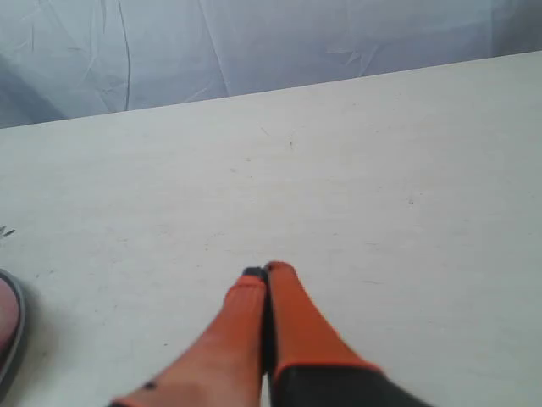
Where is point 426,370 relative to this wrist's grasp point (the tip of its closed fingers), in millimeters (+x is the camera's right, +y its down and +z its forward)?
(100, 85, 148)

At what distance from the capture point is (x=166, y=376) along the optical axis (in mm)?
66

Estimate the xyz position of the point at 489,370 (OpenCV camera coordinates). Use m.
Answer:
(0.136, 0.114, 0.260)

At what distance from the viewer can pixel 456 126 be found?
1.589 feet

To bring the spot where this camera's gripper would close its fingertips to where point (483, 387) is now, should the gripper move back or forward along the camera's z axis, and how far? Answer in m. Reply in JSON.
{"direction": "forward", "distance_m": 0.134}

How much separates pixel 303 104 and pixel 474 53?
0.332 metres

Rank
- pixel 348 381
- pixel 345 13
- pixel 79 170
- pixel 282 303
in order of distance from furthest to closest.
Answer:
pixel 345 13, pixel 79 170, pixel 282 303, pixel 348 381

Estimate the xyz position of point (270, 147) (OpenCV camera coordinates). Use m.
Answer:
(0.001, -0.049, 0.530)

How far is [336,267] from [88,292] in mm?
228

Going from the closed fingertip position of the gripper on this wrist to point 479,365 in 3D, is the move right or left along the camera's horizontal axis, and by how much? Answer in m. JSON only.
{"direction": "right", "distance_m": 0.132}

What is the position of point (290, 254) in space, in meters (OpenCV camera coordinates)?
(0.018, 0.061, 0.372)

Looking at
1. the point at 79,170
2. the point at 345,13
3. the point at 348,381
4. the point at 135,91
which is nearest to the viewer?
the point at 348,381

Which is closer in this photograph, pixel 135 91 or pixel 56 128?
pixel 56 128

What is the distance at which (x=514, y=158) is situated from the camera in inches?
16.48

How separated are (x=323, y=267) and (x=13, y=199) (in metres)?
0.436

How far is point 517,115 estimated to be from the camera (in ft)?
1.568

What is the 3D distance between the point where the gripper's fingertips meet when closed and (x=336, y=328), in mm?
204

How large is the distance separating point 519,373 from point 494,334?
28 mm

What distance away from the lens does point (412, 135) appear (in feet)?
1.600

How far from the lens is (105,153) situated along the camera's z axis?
61.0cm

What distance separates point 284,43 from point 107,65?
36.1cm

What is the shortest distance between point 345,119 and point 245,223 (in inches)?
8.56

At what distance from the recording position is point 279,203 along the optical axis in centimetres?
43.5

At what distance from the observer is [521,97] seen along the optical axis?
50.8 cm

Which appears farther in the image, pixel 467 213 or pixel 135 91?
pixel 135 91

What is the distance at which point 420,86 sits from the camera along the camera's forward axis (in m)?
0.584
